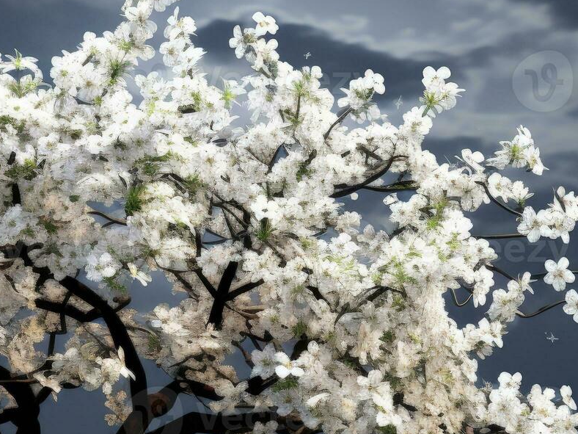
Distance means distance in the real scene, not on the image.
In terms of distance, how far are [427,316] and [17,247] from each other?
13.1 ft

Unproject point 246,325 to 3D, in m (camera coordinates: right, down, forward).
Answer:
(-0.49, 1.24, 10.70)

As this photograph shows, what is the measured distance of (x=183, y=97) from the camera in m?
8.90

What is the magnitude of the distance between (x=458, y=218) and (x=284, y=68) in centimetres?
235

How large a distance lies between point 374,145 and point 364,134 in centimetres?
17

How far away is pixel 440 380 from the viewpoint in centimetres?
881

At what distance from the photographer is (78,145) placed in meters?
8.22

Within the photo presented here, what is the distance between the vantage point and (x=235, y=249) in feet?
28.2

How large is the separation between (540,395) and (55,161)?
4835 mm

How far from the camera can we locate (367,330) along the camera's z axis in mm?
8319

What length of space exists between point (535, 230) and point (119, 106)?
412 cm

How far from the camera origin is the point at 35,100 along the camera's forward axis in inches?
355

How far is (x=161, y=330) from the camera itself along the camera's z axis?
9.36 m

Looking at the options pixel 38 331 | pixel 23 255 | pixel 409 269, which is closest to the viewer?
pixel 409 269

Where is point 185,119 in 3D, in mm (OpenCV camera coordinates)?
(-971, -911, 8901)

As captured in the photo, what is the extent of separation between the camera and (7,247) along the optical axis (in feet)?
30.6

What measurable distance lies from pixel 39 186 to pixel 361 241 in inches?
124

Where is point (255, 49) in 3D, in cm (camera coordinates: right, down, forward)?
(-33, -167, 954)

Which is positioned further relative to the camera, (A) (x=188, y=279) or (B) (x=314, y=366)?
(A) (x=188, y=279)

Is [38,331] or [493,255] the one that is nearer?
[493,255]

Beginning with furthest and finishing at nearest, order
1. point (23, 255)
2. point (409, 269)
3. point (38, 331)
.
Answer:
point (38, 331), point (23, 255), point (409, 269)

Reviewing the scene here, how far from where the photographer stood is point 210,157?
8411mm

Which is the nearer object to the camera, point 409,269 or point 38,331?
point 409,269
